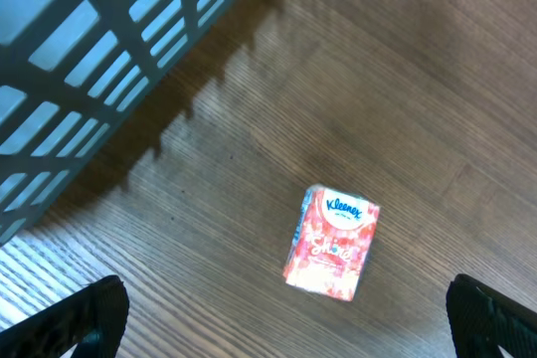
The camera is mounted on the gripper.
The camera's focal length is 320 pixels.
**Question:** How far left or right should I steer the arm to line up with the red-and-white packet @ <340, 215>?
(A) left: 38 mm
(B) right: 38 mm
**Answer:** B

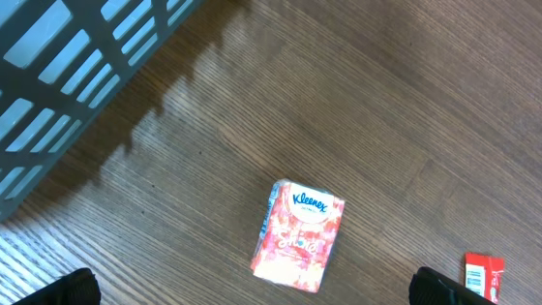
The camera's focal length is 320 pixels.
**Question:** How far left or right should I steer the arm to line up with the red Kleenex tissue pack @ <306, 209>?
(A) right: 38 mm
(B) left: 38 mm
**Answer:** A

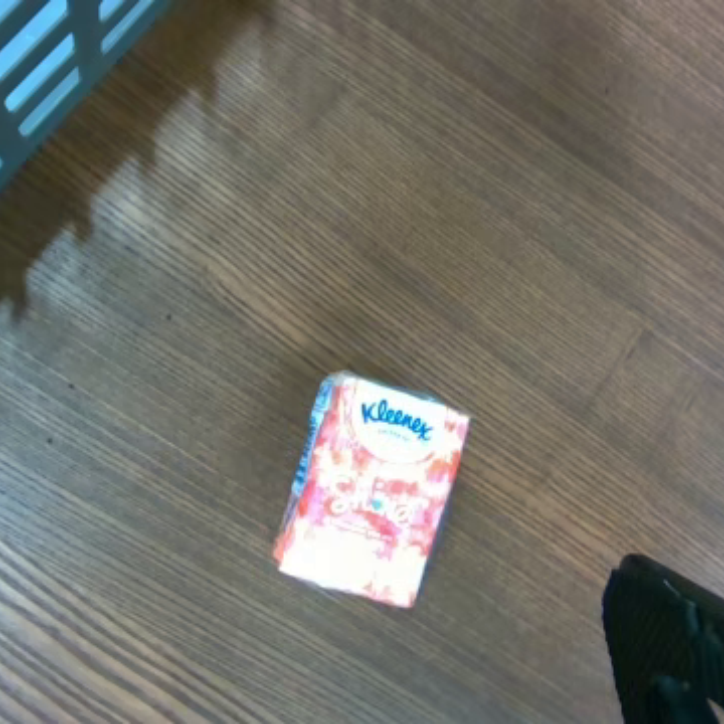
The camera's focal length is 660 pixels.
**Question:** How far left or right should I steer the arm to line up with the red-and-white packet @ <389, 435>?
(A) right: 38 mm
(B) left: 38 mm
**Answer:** A

